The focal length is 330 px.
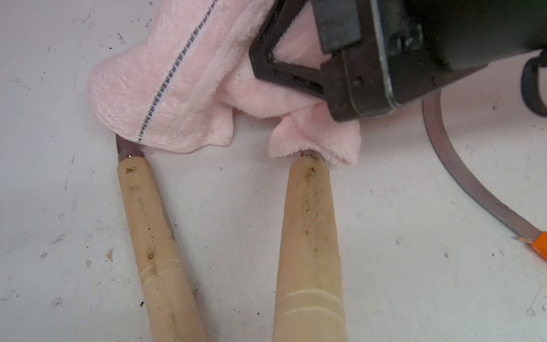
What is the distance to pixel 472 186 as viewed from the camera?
22.4 centimetres

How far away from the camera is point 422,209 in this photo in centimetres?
21.6

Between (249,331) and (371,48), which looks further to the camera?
(249,331)

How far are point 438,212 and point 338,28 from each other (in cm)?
15.6

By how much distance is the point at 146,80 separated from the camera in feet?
0.69

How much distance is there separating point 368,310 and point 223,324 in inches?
3.26

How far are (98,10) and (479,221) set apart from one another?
375mm

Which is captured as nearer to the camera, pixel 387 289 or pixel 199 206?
pixel 387 289

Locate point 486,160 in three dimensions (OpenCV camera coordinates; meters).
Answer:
(0.159, -0.007, 0.237)

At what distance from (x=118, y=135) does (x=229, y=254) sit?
11.6cm

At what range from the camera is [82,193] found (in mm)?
235

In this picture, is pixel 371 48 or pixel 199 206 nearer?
pixel 371 48

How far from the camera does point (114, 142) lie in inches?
10.16

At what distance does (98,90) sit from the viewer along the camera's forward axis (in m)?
0.23

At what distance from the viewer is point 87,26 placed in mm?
336

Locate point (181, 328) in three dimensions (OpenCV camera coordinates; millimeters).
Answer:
(-44, 72, 161)

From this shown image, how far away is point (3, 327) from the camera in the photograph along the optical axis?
0.621 feet
